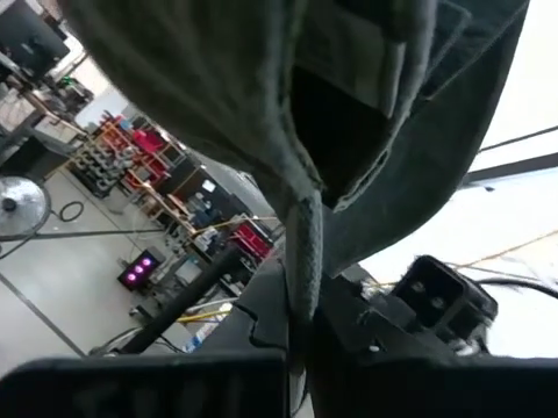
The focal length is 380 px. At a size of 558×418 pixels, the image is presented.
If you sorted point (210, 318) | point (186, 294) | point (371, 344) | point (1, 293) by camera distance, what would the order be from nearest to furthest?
1. point (371, 344)
2. point (186, 294)
3. point (210, 318)
4. point (1, 293)

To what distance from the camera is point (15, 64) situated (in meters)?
3.715

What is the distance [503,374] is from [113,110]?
557.3cm

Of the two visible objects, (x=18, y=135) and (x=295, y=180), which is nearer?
(x=295, y=180)

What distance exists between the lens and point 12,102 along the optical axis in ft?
13.606

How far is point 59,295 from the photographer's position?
2.981 m

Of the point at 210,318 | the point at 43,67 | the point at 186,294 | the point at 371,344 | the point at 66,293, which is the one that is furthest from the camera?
the point at 43,67

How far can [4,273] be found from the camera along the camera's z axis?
2618mm

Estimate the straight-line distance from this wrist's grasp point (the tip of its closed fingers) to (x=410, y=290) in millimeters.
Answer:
211

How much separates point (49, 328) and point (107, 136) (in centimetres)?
309.0

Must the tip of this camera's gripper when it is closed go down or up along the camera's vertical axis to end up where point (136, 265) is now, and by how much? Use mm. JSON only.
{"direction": "down", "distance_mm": 631}

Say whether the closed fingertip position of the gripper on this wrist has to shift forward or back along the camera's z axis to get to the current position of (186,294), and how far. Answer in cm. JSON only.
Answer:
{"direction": "forward", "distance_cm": 84.1}

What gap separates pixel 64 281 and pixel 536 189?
394.3 centimetres

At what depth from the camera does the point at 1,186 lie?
8.927ft

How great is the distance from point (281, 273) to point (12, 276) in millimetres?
3268

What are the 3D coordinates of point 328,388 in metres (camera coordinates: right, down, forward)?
(0.009, 0.035, 0.072)

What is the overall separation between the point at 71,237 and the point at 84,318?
1.420 metres

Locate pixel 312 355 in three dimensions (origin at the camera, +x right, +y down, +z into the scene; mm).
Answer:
(7, 32, 82)

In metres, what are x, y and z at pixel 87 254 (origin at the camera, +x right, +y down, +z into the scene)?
(-2.121, 0.509, 4.052)

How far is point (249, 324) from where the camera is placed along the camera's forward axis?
0.068 meters

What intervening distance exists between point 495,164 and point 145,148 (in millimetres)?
4487

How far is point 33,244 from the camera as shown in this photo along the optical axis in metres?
3.286

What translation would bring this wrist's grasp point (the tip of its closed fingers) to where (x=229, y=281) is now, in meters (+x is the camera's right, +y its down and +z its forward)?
(-0.136, 0.172, 0.877)

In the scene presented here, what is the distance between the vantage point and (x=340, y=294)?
0.276 ft

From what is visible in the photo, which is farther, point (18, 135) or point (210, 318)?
point (18, 135)

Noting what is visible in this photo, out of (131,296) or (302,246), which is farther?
(131,296)

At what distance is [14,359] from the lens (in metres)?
2.099
